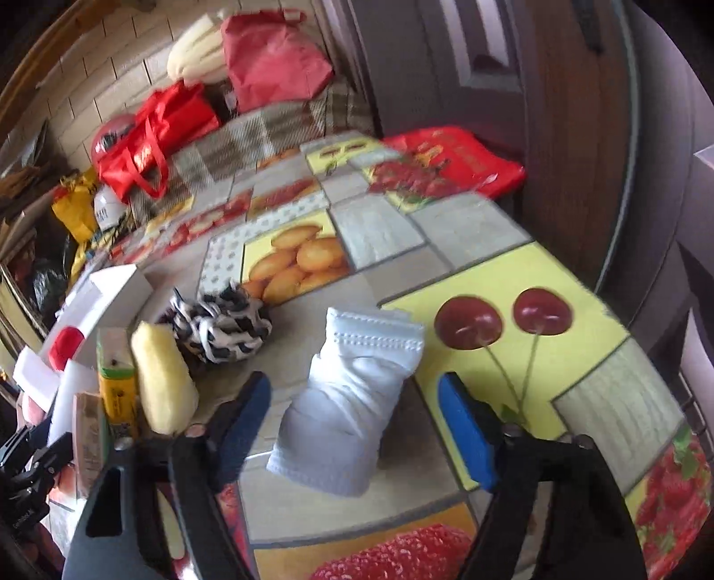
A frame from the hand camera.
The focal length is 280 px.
Which of the folded white cloth and the black-and-white scrunchie is at the front, depth-wise?
the folded white cloth
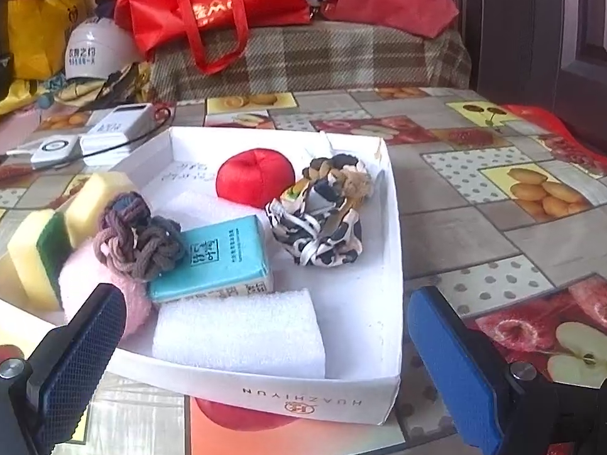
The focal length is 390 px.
Which of the beige scrunchie at <338, 171> and the black-and-white scrunchie at <315, 228> is at the front, depth-wise?
the black-and-white scrunchie
